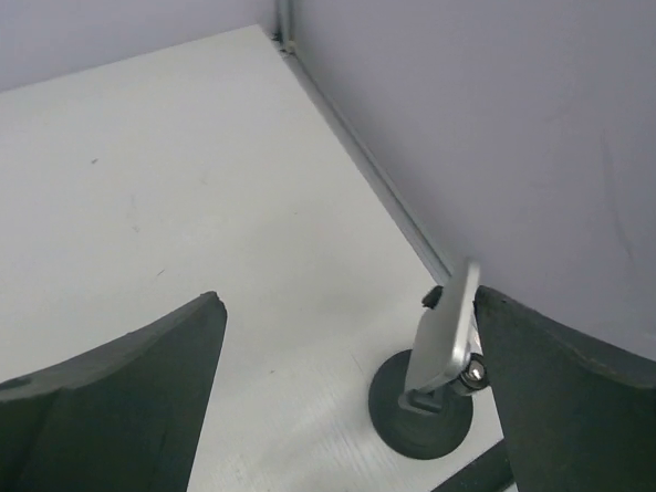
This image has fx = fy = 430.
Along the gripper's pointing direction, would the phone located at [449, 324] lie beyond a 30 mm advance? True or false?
true
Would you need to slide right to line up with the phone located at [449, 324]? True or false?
true
